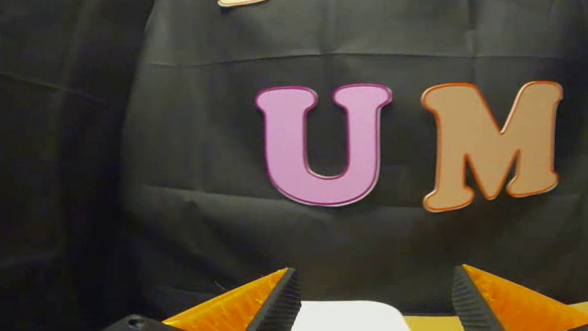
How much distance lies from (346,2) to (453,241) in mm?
651

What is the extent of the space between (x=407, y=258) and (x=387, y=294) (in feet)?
0.400

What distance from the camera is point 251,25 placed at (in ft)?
2.254

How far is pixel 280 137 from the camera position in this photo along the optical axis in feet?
2.193

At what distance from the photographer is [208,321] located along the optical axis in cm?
10.3

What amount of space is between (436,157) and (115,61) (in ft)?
2.641

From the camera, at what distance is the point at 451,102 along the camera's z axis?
53.8 cm

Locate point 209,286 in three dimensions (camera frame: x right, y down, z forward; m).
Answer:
(-0.249, 0.377, 0.795)

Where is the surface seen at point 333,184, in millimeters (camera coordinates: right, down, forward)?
(79, 46, 645)

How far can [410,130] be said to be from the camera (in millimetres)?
584

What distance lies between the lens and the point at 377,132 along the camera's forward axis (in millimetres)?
603

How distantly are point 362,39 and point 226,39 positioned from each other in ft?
1.099

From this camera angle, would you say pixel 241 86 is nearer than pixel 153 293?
Yes

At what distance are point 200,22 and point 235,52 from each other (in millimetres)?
166

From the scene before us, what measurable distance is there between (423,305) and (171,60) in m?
0.921

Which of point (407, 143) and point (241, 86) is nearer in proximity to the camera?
point (407, 143)

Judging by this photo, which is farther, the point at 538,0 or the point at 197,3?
the point at 197,3

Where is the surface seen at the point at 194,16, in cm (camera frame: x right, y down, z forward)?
(-29.5, -43.1, 73.9)

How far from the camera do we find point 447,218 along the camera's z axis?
0.586 m

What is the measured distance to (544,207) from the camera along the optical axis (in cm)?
51.7

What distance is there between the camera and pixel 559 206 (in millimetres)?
502
